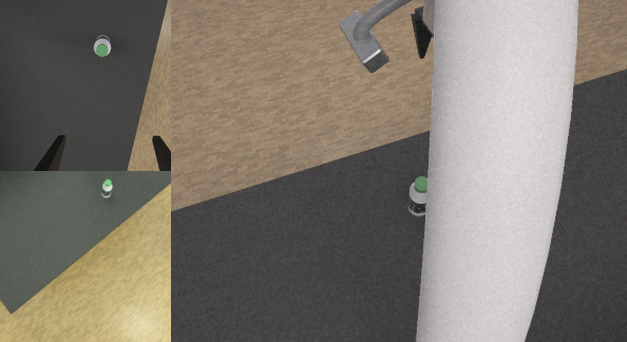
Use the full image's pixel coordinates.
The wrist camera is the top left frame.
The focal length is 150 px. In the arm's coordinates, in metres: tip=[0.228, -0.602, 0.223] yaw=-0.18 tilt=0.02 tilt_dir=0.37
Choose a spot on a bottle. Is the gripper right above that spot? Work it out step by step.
Bottle: pixel (102, 46)
Spot straight below the gripper: (106, 51)
Error right in the image ≈ -0.012 m
Error up in the image ≈ 0.013 m
Image right, in the arm's axes = (cos(yaw), sin(yaw)) = (cos(-0.18), sin(-0.18)) = (0.984, -0.179)
Image up, in the arm's axes = (-sin(yaw), cos(yaw)) = (0.179, 0.984)
Move = error right × image right + error up × image up = -0.012 × (0.984, -0.179) + 0.013 × (0.179, 0.984) = (-0.009, 0.015) m
New position = tip + move = (0.228, -0.602) + (-0.009, 0.015) = (0.219, -0.587) m
Distance to move = √((-0.009)² + 0.015²) = 0.017 m
Lined up (within 0.02 m)? 0.017 < 0.02, so yes
